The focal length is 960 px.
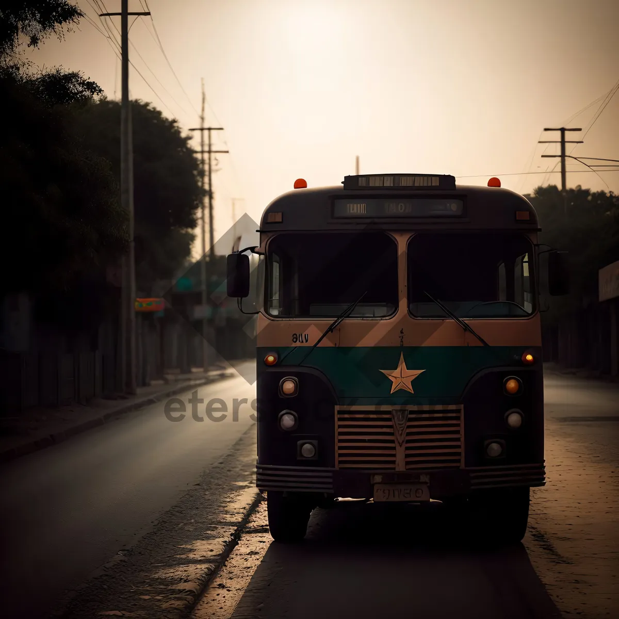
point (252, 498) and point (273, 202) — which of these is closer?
point (273, 202)

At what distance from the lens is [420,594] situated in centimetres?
653

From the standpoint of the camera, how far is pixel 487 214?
8.16 m

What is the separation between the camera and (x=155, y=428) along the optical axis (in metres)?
20.1

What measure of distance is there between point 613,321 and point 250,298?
1343 inches

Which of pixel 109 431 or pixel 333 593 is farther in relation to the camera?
pixel 109 431

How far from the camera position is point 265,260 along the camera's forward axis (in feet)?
27.0

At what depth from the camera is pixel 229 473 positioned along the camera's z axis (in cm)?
1305

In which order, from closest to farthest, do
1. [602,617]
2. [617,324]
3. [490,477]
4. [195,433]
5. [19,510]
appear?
1. [602,617]
2. [490,477]
3. [19,510]
4. [195,433]
5. [617,324]

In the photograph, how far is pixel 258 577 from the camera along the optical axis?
7.16 m

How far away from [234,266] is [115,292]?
21.3 metres

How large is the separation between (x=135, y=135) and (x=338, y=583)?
110ft

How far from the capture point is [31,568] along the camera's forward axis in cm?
760

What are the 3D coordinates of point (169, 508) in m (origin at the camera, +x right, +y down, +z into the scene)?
(-1.50, 2.13, 10.25)

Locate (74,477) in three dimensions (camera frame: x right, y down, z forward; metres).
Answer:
(-3.17, 2.27, 12.94)

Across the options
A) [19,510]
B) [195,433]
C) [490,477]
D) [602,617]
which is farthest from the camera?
[195,433]

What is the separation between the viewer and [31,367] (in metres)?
21.4

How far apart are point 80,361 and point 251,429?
292 inches

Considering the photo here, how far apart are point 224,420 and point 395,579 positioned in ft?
50.7

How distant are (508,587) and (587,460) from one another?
7.58 metres

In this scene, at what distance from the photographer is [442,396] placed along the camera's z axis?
7812 millimetres

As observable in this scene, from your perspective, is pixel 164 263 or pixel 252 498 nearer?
pixel 252 498

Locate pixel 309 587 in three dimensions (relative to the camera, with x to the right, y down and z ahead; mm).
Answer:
(-2, 1972, 6801)
